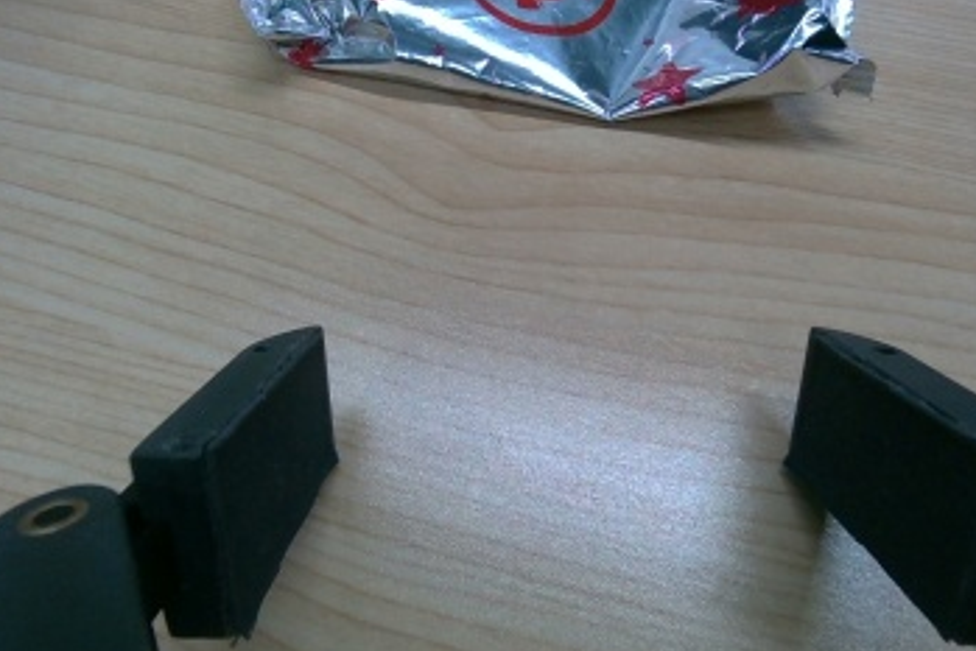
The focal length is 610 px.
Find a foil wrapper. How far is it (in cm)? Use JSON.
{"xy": [605, 57], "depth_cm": 13.9}
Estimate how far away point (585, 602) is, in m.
0.091
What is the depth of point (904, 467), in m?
0.069
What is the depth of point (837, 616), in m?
0.090
